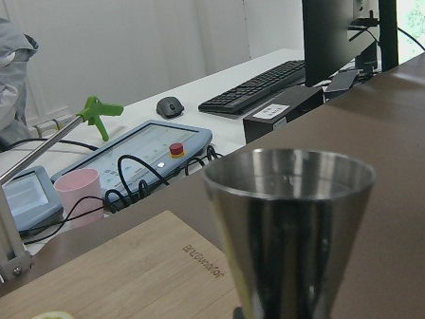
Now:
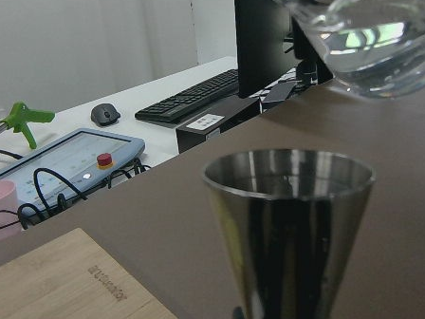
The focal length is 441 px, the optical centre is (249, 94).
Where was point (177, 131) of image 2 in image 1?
[244, 121]
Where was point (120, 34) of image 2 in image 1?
[174, 31]
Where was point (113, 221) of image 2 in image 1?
[197, 205]
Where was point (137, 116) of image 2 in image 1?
[200, 108]
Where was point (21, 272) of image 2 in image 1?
[120, 250]
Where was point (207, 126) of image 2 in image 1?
[273, 116]
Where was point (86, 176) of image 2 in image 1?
[161, 164]
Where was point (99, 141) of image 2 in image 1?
[168, 132]
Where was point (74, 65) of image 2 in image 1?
[131, 62]
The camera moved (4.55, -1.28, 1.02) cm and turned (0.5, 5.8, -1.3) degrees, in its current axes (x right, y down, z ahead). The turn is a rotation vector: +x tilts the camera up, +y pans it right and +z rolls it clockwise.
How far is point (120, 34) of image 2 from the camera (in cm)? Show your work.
Same point in image 1: (174, 31)
Lens distortion: small
Corrected for the turn = (174, 31) rotated by (-0.5, -5.8, 1.3) degrees = (129, 31)
Shift in x = 129 - 120 = 9 px, too small to triangulate
Depth by eye: about 262.0 cm
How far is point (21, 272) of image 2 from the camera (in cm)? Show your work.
Same point in image 1: (120, 250)
Lens distortion: small
Corrected for the turn = (120, 250) rotated by (-0.5, -5.8, 1.3) degrees = (66, 257)
Shift in x = 66 - 21 = 45 px
Pixels from centre = 66 - 249 = -183 px
Depth = (focal length * move right - pixels from centre * move ahead) / shift = (441 * 4.55 - (-183) * 1.02) / 45 = (2006.55 - (-186.66)) / 45 = 2193.21 / 45 = 48.7 cm
